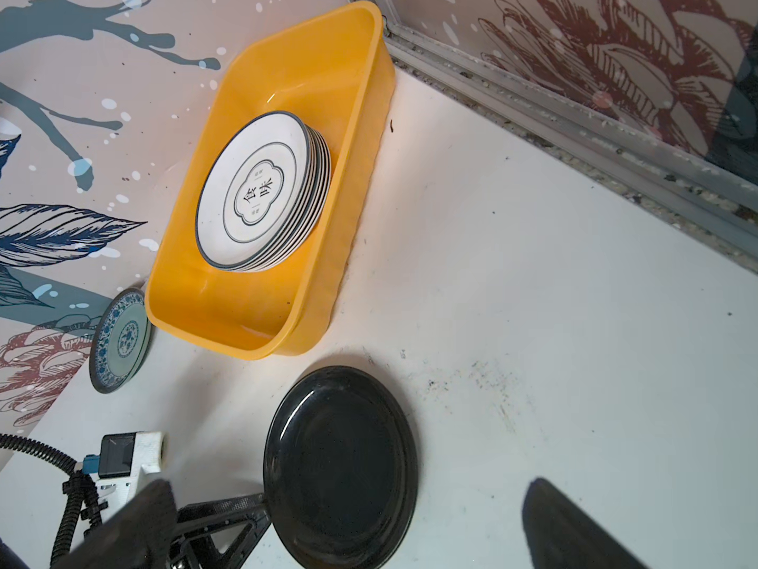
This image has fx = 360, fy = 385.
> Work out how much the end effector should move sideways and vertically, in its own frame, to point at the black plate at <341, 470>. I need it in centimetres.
0.5 left; 17.4 down
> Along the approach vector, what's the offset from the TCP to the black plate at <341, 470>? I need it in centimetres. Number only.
14.5
